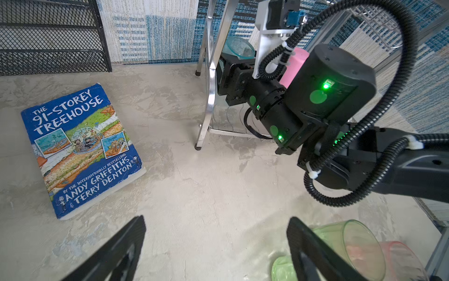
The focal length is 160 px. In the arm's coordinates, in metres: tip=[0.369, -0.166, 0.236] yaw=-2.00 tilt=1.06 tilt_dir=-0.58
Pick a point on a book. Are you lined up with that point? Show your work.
Book: at (82, 150)
Where the gripper would land, going straight down: (179, 238)
Offset right in the image ≈ -0.178 m
Offset up in the image ≈ 0.118 m
Image right, in the arm's axes = (cos(yaw), sin(yaw)) = (cos(-2.00), sin(-2.00)) = (-0.416, -0.909)
Image up, in the arm's axes = (-sin(yaw), cos(yaw)) = (0.909, -0.416)
Move = offset right * image right + offset up * image up = -0.178 * (-0.416, -0.909) + 0.118 * (0.909, -0.416) = (0.181, 0.113) m
New position = tip + move = (0.369, -0.166) + (0.181, 0.113) = (0.550, -0.053) m
Distance to move = sqrt(0.181^2 + 0.113^2) = 0.213 m
Lined up (within 0.02 m)? 0.213 >= 0.02, so no
